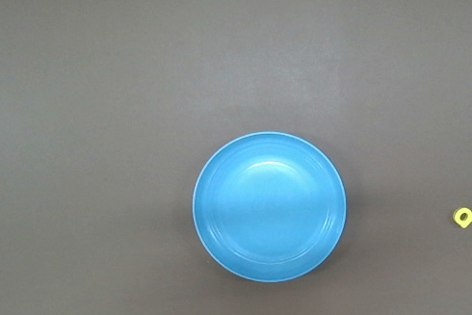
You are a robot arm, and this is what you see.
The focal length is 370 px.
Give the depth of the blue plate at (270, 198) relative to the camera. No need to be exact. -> 0.50 m
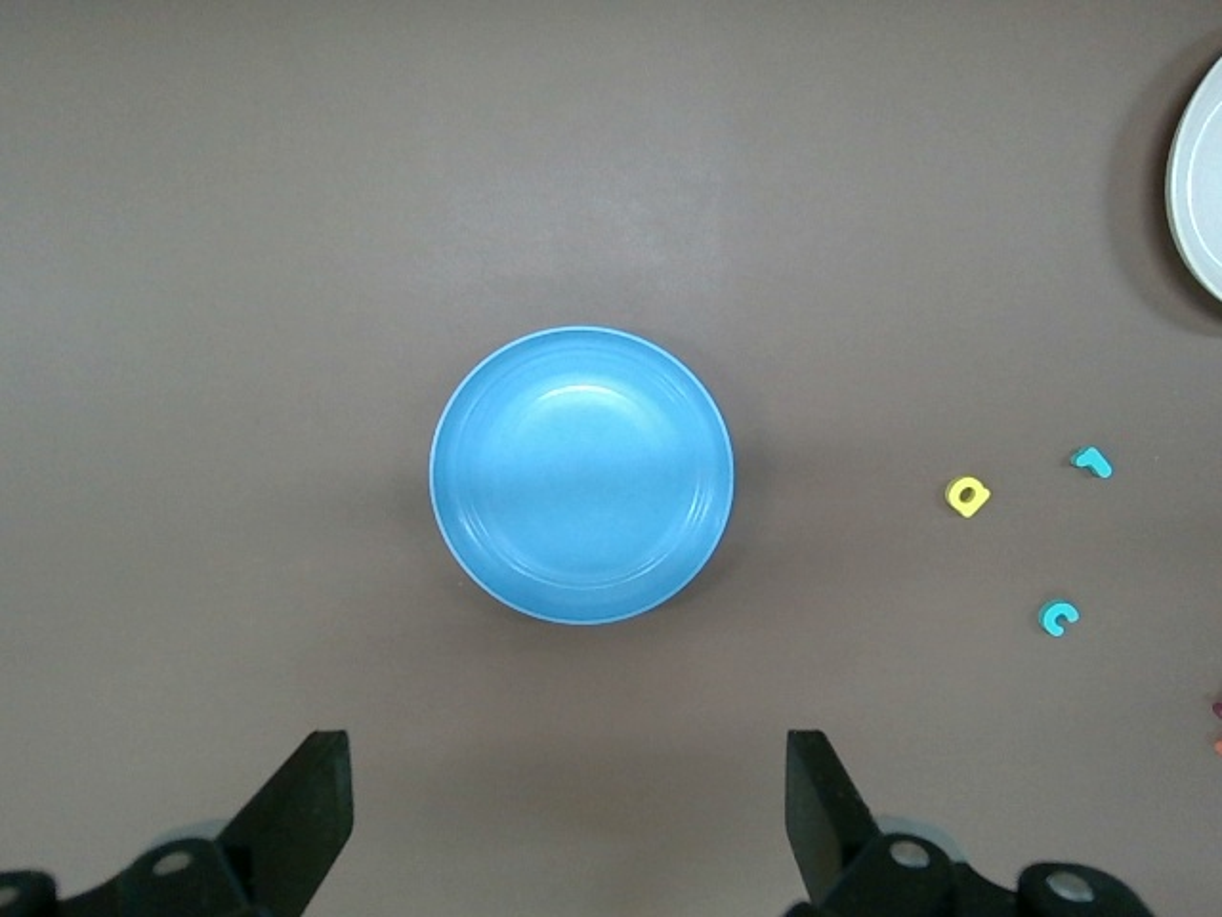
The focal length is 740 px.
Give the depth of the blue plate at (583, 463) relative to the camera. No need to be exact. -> 0.50 m
